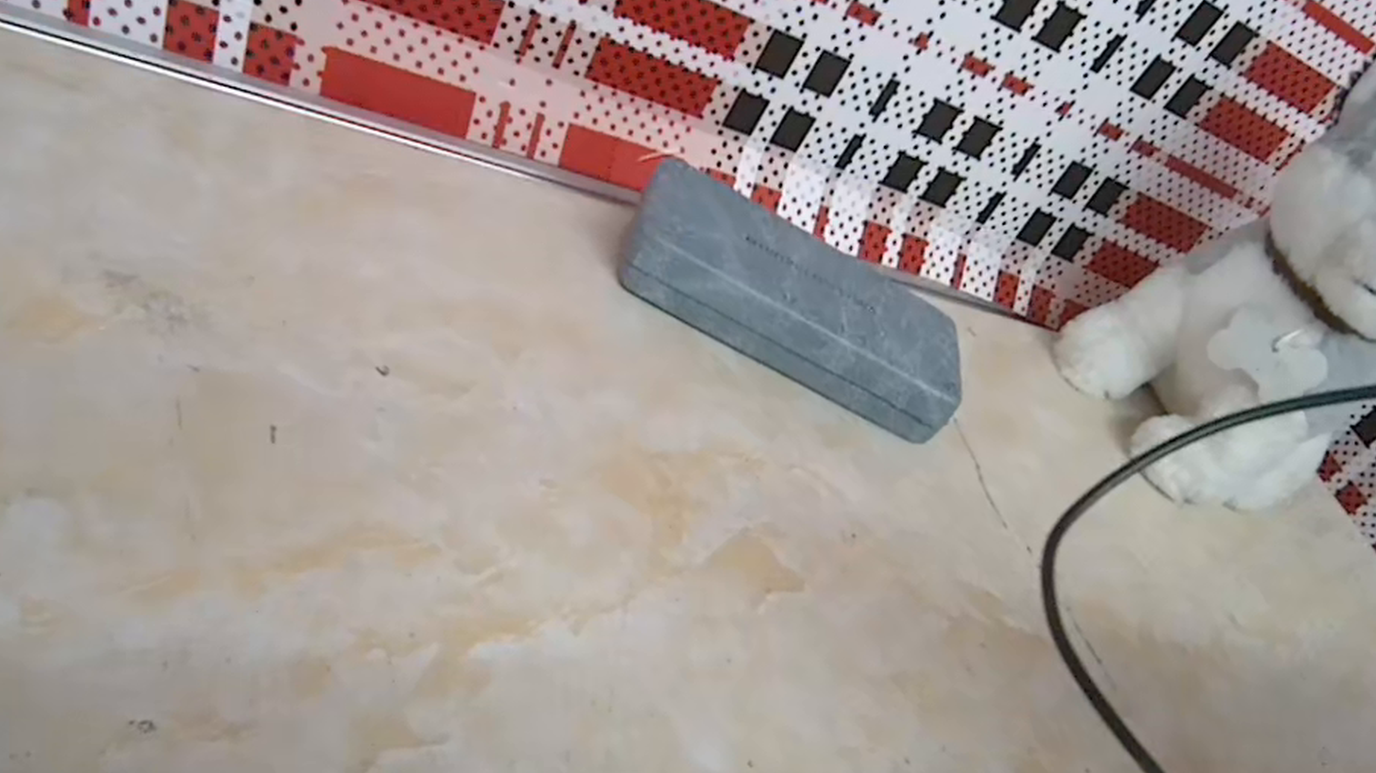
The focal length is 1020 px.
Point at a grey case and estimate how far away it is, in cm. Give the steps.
Position in the image: (802, 306)
Edges: (637, 218), (960, 388)
Span in pixels = √((960 − 637)² + (388 − 218)²) = 365 px
True span ≈ 16.0 cm
Distance from the camera = focal length × true span ÷ span in pixels = 1020 × 16.0 ÷ 365 = 44.7 cm
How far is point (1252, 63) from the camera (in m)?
0.595
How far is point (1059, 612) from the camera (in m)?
0.450
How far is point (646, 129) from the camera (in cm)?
53.3
